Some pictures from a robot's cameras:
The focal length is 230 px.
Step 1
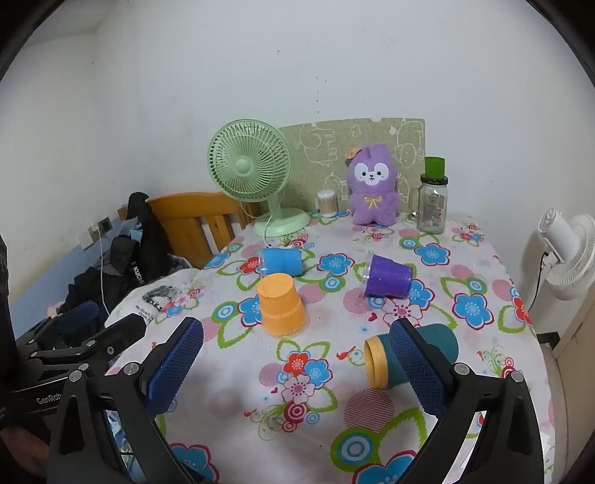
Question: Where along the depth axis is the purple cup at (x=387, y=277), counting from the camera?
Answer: 328 mm

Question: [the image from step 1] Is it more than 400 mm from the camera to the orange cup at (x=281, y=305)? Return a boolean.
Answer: False

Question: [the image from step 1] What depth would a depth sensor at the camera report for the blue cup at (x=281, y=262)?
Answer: 418 mm

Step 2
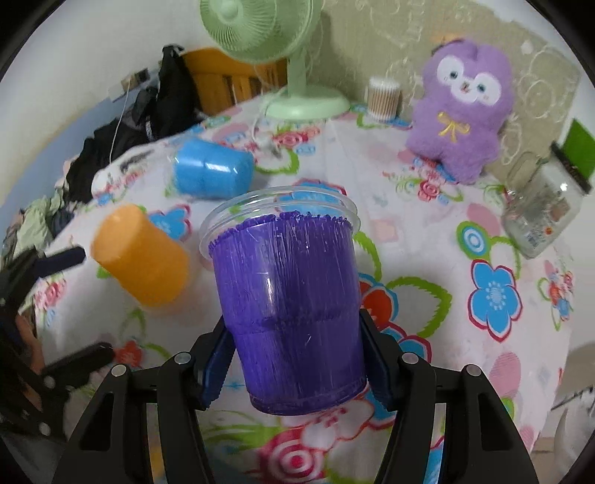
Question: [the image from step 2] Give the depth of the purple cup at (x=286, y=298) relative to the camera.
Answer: 74 mm

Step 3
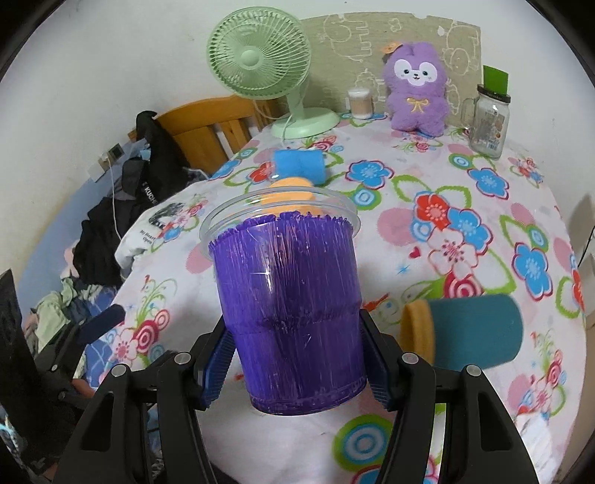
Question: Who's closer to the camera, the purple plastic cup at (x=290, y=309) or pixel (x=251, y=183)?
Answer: The purple plastic cup at (x=290, y=309)

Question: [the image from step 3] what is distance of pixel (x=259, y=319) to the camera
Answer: 74 mm

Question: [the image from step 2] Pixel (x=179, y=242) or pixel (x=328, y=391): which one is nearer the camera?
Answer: Pixel (x=328, y=391)

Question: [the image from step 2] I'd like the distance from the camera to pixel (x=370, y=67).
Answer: 301 mm

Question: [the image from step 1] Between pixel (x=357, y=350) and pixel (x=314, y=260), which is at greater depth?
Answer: Pixel (x=314, y=260)

